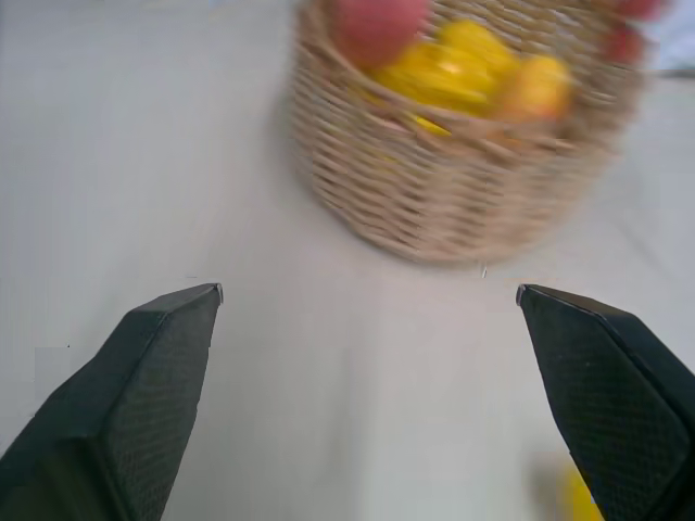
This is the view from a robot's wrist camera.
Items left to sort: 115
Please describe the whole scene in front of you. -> A woven basket with red and yellow items, which look like fruit, sits on a pale surface. My two dark gripper fingers reach in from the left and right with nothing held between them. Something yellow is partly hidden behind the finger on the right.
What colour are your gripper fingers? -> Dark grey to black.
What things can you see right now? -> I can see a woven basket holding red and yellow items, a pale surface, part of something yellow near the bottom, and my two dark gripper fingers.
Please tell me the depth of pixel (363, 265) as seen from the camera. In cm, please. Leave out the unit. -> 25.9
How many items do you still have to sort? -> I still have 115 items to sort.
